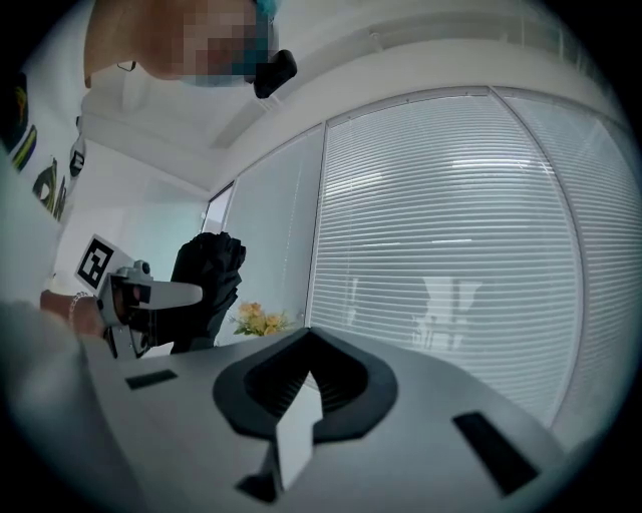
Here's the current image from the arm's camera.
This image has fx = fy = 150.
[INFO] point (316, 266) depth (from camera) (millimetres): 649
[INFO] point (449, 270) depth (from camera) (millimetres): 388
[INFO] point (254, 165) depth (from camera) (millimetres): 1221
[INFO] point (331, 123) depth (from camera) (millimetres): 815
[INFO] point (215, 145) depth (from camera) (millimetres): 1903
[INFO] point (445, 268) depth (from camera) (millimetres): 396
